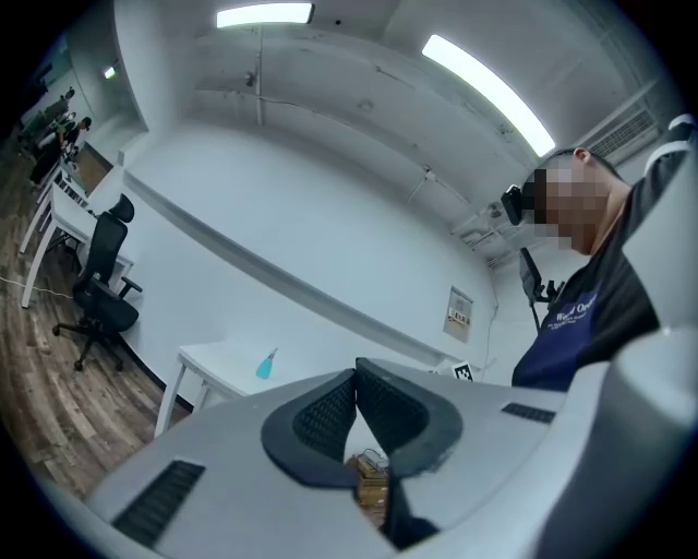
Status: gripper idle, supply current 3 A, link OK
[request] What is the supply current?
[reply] The supply current is 3 A.
[request] Along the viewing direction, how far away is point column 336, row 226?
[reply] Roughly 1.46 m from the viewpoint.
[request] Which is the more distant of the spot at column 460, row 314 and the white wall at column 326, row 250?
[reply] Looks like the spot at column 460, row 314.
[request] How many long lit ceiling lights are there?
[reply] Two lights
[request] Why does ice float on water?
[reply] Ice floats because it is less dense than liquid water.
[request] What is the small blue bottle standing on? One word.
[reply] Table
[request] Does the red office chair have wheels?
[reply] Yes, but the chair is black.
[request] If you measured from the camera, would point column 496, row 361 or point column 248, row 228 be closer?
[reply] It looks like point column 248, row 228 is nearer.
